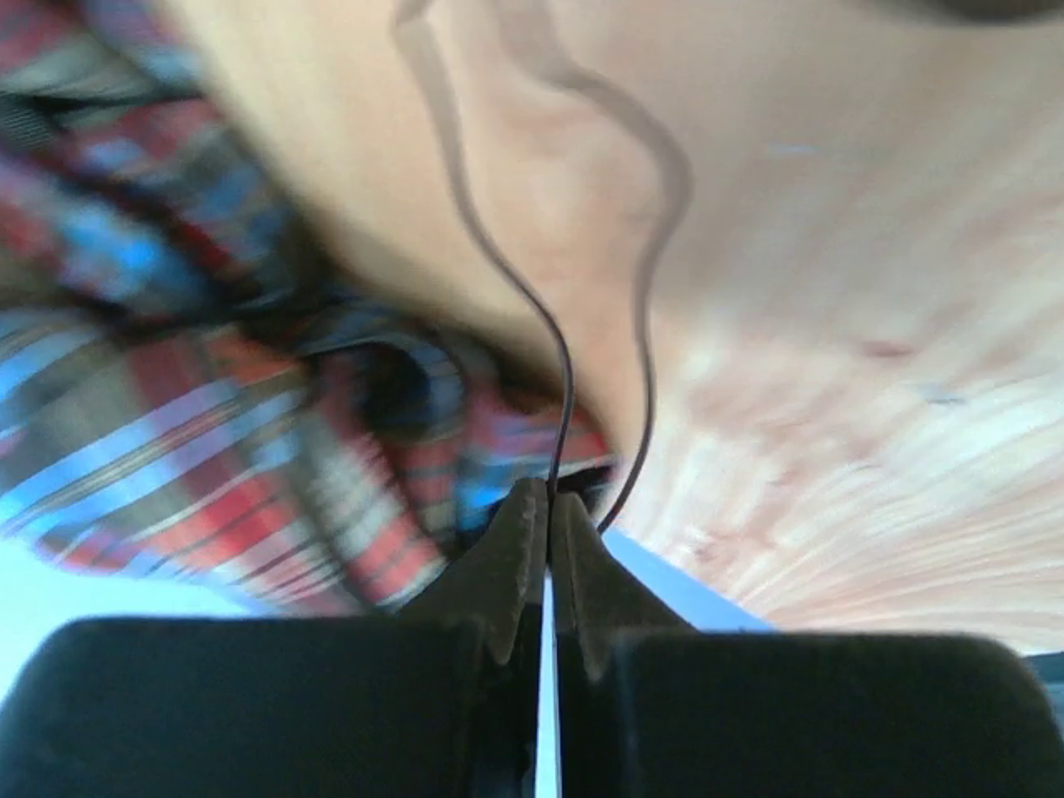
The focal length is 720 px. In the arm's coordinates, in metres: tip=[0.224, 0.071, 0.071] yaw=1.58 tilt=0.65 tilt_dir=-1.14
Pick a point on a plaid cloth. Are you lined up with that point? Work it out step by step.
Plaid cloth: at (235, 433)
Spot straight below the gripper: (681, 323)
Error right in the image ≈ -0.092 m
Error up in the image ≈ -0.043 m
Image right, in the arm's axes = (cos(yaw), sin(yaw)) = (cos(1.58), sin(1.58)) = (-0.009, 1.000)
Image up, in the arm's axes = (-sin(yaw), cos(yaw)) = (-1.000, -0.009)
Move = error right · image right + error up · image up = -0.092 · (-0.009, 1.000) + (-0.043) · (-1.000, -0.009) = (0.044, -0.092) m
Target = tip + move = (0.224, 0.071) + (0.044, -0.092) = (0.268, -0.021) m
Distance to move = √(0.044² + (-0.092)²) = 0.102 m
Lined up (within 0.02 m)? 0.102 ≥ 0.02, so no
